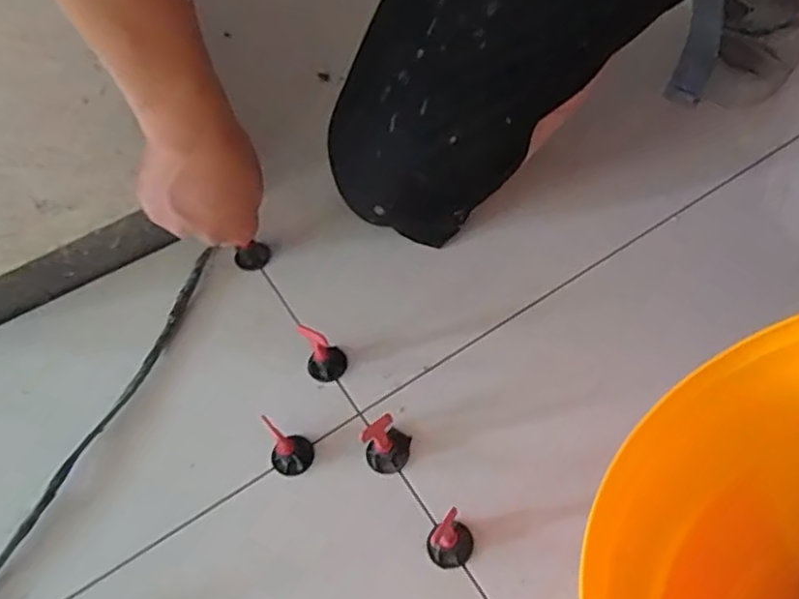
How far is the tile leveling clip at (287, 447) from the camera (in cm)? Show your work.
Endpoints: (261, 418), (313, 446)
True size: about 4.2 cm
Size in the image = sqrt((313 - 261)^2 + (446 - 418)^2) = 59 px
Focal length: about 640 px
Depth = focal length * true size / size in the image = 640 * 4.2 / 59 = 45.6 cm
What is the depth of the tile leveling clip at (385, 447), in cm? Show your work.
Endpoints: (386, 413), (386, 474)
True size: about 4.2 cm
Size in the image = 474 - 413 = 61 px
Depth = focal length * true size / size in the image = 640 * 4.2 / 61 = 44.1 cm
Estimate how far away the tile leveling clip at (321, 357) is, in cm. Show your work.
Endpoints: (309, 327), (323, 382)
True size: about 4.3 cm
Size in the image = sqrt((323 - 309)^2 + (382 - 327)^2) = 57 px
Depth = focal length * true size / size in the image = 640 * 4.3 / 57 = 48.3 cm
